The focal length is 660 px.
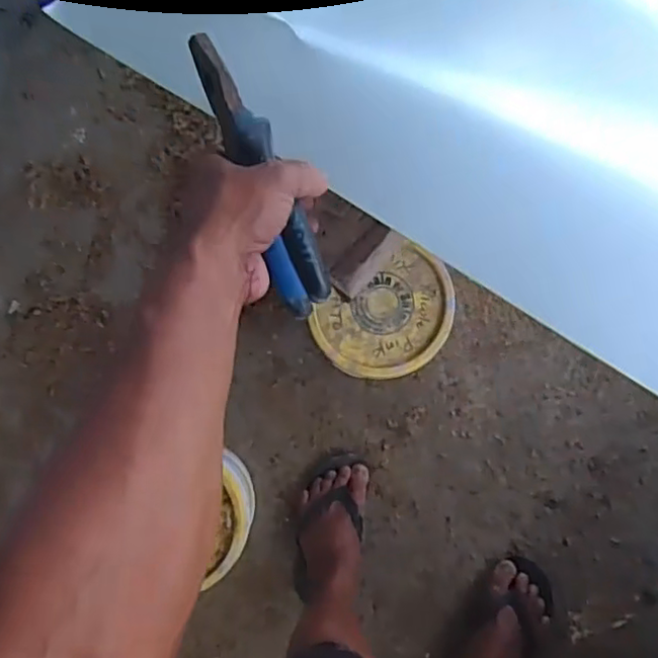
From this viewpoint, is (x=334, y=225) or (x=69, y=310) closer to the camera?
(x=334, y=225)

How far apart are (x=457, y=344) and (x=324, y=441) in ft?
0.889

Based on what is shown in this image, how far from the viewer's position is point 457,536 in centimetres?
106.9

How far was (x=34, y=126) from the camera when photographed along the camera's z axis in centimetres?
109.5

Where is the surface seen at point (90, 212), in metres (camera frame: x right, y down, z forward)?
(-0.395, -0.194, 1.087)

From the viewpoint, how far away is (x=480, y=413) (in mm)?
1070

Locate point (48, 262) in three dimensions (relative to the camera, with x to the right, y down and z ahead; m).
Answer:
(-0.469, -0.111, 1.095)

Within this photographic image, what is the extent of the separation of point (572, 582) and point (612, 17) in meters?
0.853

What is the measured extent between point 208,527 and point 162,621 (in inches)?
1.93

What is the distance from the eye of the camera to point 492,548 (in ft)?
3.475

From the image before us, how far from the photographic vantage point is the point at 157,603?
27.1 centimetres

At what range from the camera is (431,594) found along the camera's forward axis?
1071 millimetres

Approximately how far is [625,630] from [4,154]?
4.205ft

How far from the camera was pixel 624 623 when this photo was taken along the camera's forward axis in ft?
3.463

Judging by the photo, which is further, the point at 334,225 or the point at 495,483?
the point at 495,483

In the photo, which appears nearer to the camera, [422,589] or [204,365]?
[204,365]

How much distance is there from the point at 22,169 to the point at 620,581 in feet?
3.918

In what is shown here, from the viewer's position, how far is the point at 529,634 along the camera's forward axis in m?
1.020

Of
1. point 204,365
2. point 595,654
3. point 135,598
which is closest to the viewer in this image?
point 135,598

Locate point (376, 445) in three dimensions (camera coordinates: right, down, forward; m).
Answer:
(0.077, 0.192, 1.080)

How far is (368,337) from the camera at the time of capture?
2.933 ft

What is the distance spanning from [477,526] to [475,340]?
0.993ft

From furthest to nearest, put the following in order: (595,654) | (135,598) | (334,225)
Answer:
1. (595,654)
2. (334,225)
3. (135,598)
